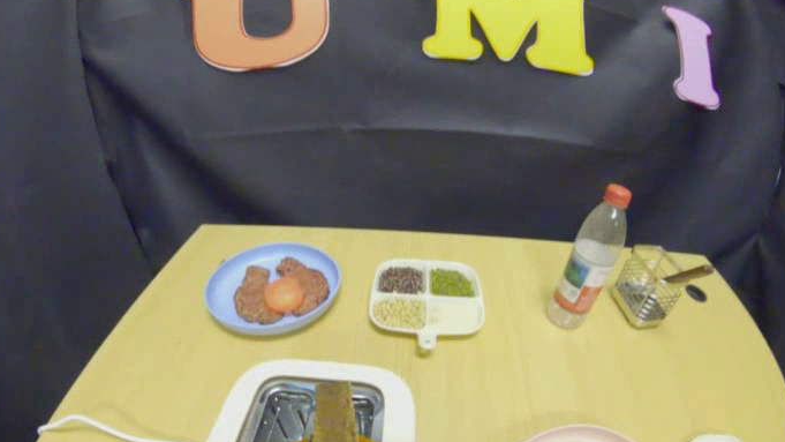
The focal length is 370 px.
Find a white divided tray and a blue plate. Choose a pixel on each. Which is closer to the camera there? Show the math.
White divided tray: at (453, 314), depth: about 49.7 cm
Blue plate: at (269, 254), depth: about 61.5 cm
Compare the depths: 49.7 < 61.5
Closer to the camera: white divided tray
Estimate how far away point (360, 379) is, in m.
0.228
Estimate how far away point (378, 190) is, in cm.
76.1
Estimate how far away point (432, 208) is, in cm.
77.3
